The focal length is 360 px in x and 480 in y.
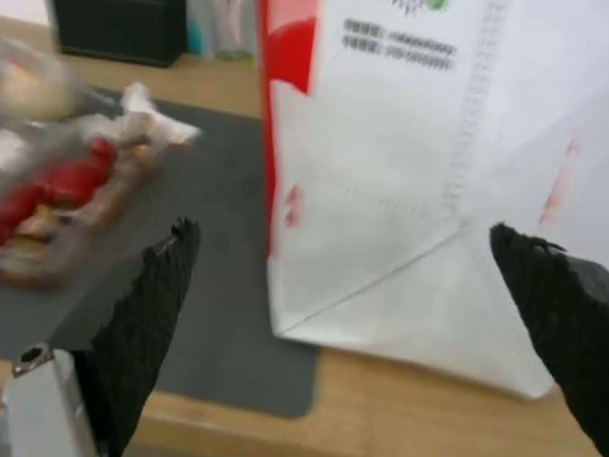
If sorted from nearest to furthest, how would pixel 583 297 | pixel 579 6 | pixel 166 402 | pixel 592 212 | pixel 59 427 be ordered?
pixel 59 427 < pixel 583 297 < pixel 579 6 < pixel 592 212 < pixel 166 402

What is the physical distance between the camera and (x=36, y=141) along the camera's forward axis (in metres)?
0.386

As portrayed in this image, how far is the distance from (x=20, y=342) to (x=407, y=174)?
10.12 inches

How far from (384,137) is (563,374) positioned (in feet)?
0.422

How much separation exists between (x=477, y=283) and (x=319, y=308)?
0.102 m

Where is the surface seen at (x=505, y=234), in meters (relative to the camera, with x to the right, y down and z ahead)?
(0.065, 0.002, 0.113)

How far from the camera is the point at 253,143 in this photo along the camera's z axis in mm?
491

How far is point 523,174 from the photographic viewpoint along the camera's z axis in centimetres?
18.8

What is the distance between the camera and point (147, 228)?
0.332m

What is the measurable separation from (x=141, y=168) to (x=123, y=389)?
1.143ft

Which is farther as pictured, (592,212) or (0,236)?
(0,236)

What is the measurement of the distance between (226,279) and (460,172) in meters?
0.196

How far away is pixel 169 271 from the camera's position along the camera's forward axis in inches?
3.94

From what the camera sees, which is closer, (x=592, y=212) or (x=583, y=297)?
(x=583, y=297)

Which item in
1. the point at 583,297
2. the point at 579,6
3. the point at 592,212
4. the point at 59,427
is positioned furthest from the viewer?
the point at 592,212

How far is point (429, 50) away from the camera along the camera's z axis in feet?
0.595

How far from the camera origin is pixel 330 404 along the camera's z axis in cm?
23.8

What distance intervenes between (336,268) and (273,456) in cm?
9.8

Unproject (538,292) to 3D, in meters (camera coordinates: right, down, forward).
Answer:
(0.066, 0.014, 0.098)

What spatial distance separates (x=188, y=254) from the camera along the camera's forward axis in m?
0.112

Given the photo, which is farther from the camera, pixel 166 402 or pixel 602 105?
pixel 166 402

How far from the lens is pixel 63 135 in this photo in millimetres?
400

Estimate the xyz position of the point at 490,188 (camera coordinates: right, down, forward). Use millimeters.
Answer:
(103, -16, 193)
